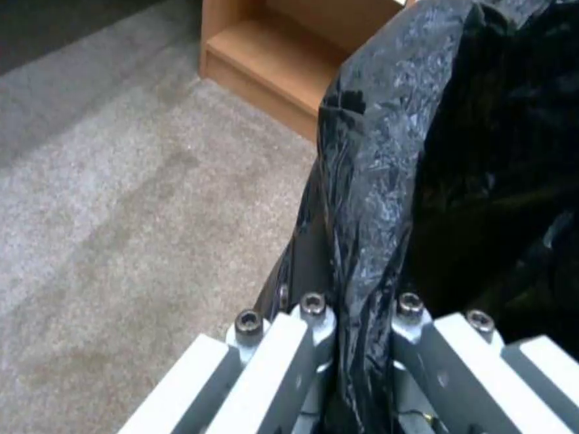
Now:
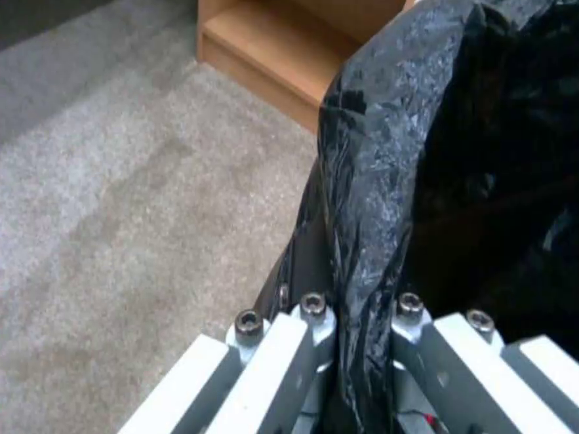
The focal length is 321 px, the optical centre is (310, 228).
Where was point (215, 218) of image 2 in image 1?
[222, 226]
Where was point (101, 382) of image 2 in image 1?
[118, 384]
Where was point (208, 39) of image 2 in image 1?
[211, 55]
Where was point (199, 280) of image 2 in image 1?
[208, 285]
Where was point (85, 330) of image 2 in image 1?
[101, 334]
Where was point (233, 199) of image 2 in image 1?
[239, 207]
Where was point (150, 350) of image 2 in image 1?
[164, 352]
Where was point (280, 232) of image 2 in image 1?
[285, 237]
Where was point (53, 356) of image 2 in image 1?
[71, 360]
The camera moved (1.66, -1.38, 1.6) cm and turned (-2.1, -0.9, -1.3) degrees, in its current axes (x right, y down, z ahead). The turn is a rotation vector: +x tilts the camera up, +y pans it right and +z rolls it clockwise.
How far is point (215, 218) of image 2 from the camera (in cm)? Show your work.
Same point in image 1: (222, 226)
Lens distortion: small
With the camera's turn undone = (222, 226) rotated by (2.1, 0.9, 1.3) degrees = (228, 212)
Shift in x = 228 − 215 = 13 px
Pixels from centre = 228 − 310 = -82 px
Depth = (focal length × move right − pixels from centre × move ahead) ÷ shift = (321 × 1.66 − (-82) × 1.6) ÷ 13 = (532.86 − (-131.2)) ÷ 13 = 664.06 ÷ 13 = 51.1 cm
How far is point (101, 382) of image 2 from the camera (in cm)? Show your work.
Same point in image 1: (118, 384)
Lens distortion: small, but non-square pixels can throw off triangulation
Estimated depth ≈ 35.5 cm
